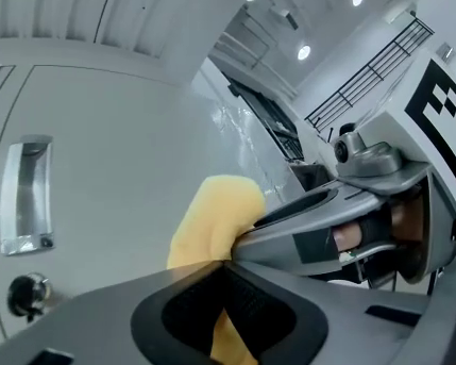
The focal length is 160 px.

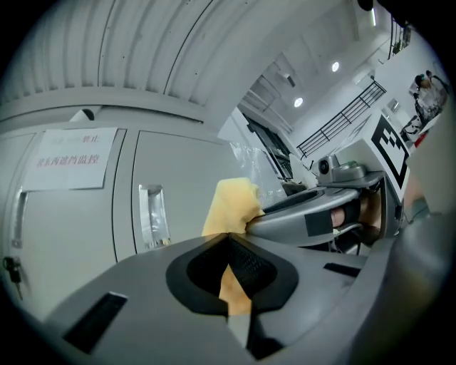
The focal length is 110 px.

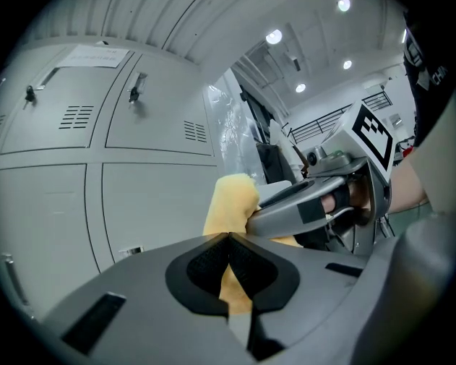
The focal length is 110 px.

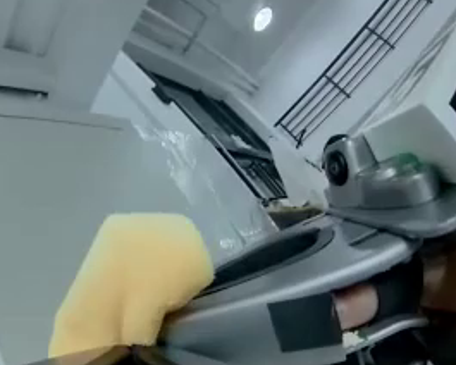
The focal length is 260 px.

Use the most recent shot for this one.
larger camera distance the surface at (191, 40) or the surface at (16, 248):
surface at (191, 40)
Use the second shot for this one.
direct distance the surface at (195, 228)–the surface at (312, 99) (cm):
722
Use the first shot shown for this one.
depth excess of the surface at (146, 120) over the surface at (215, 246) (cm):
10
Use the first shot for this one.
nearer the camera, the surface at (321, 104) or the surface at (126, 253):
surface at (126, 253)
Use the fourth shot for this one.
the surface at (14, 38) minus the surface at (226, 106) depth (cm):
-509
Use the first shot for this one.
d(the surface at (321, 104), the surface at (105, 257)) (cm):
691
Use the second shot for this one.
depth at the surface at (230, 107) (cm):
107
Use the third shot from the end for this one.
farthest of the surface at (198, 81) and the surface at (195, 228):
surface at (198, 81)
